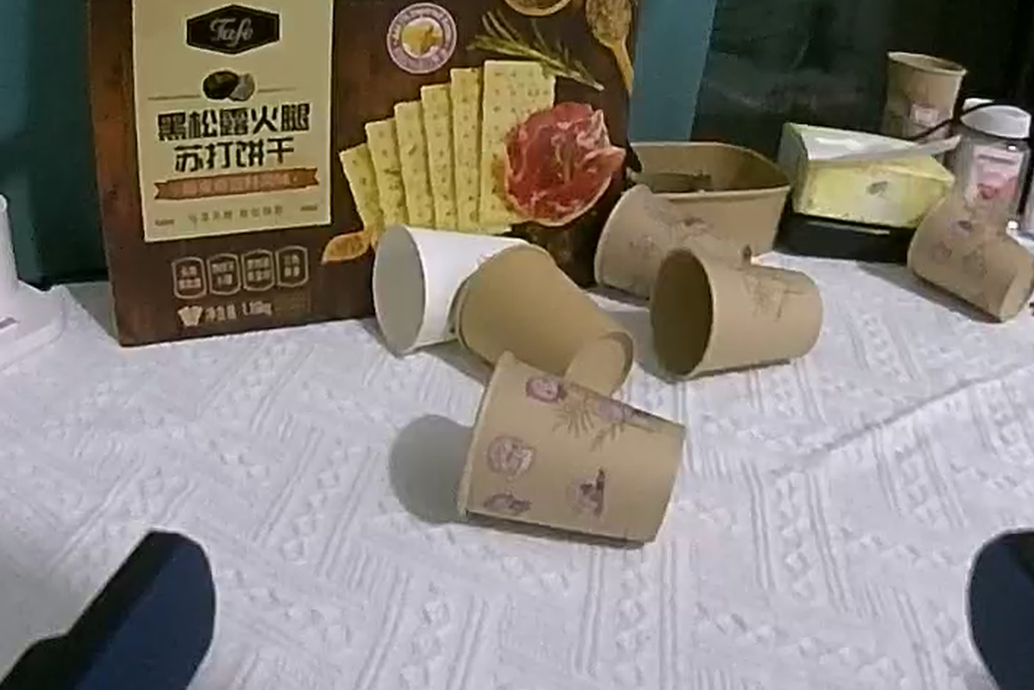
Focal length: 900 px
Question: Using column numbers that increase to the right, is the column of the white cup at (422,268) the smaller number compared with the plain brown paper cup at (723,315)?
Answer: Yes.

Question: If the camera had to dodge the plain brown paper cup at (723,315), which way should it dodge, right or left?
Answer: Left.

